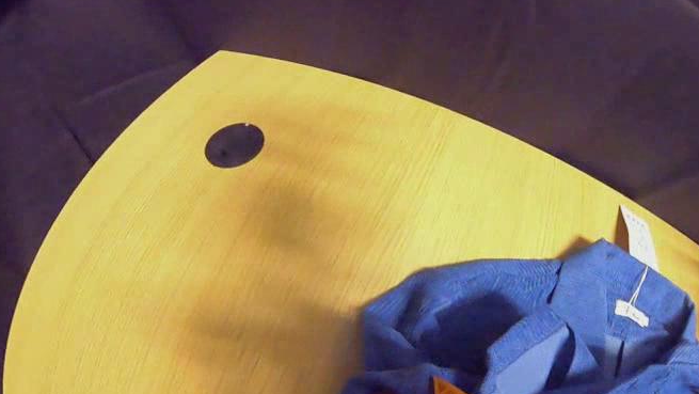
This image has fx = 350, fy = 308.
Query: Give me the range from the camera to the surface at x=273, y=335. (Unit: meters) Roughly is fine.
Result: Roughly 0.23 meters from the viewpoint.
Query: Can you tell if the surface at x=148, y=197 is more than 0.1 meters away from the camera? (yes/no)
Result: yes
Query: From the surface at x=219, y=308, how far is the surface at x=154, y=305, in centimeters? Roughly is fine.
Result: Somewhere around 6 centimeters.
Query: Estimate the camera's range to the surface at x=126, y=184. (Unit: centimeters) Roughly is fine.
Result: About 31 centimeters.
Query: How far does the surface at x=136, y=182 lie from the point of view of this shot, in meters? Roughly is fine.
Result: Its depth is about 0.31 meters.
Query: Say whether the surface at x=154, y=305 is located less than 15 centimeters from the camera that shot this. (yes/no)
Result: no
